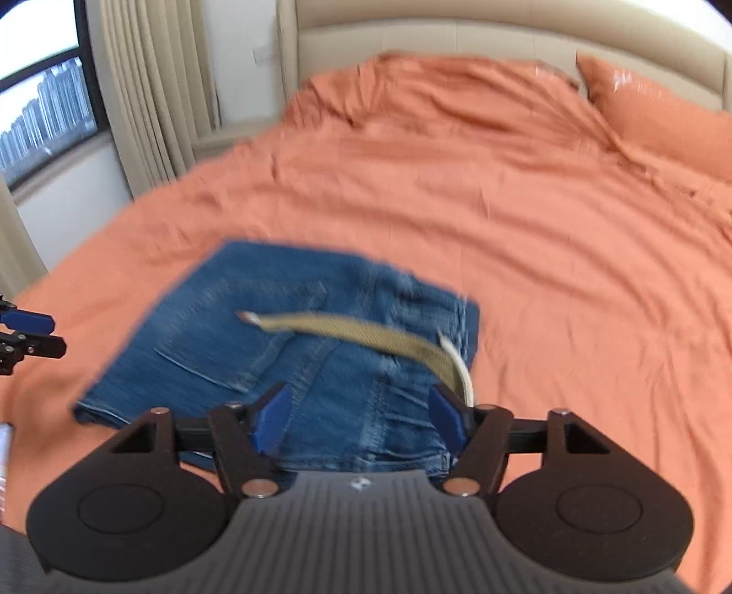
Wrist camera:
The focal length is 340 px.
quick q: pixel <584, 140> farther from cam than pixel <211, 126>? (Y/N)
N
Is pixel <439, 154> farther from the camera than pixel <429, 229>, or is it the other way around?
Of pixel <439, 154> and pixel <429, 229>, the one with the larger depth is pixel <439, 154>.
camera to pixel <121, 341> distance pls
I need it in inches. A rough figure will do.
The depth of pixel <121, 341> is 12 inches.
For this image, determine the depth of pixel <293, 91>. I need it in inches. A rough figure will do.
From the lens, pixel <293, 91> is about 47 inches away.
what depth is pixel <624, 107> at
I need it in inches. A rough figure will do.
The depth of pixel <624, 107> is 27 inches.
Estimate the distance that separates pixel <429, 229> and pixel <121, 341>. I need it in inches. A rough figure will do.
The estimated distance from pixel <121, 341> to pixel <429, 229> is 15 inches.
